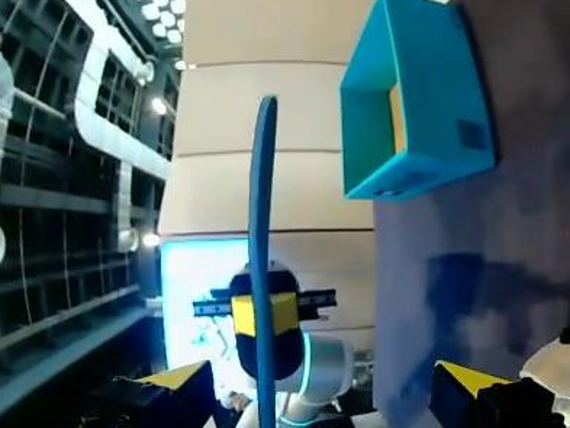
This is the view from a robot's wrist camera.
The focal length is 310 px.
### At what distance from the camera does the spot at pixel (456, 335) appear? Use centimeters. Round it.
The depth is 43 cm.

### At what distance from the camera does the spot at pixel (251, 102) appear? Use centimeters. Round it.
The depth is 229 cm.

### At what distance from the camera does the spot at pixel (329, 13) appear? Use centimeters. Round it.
The depth is 205 cm.

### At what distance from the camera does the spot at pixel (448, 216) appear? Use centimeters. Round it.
The depth is 48 cm.

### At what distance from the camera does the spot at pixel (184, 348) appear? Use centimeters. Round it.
The depth is 174 cm.

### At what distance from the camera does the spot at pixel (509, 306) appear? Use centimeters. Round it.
The depth is 30 cm.

